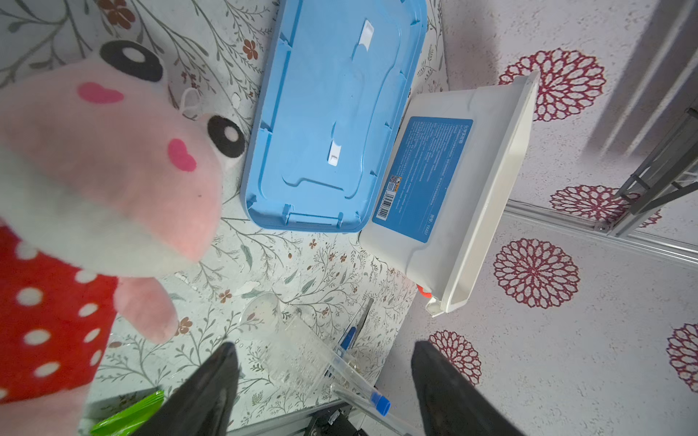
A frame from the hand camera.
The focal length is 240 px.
Input: Which would a vertical shutter slit moving right-to-left across the frame expose last, the pink plush or the blue lid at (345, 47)?
Output: The pink plush
Input: Which is horizontally closer to the image's left edge, the pink plush or the blue lid?
Output: The pink plush
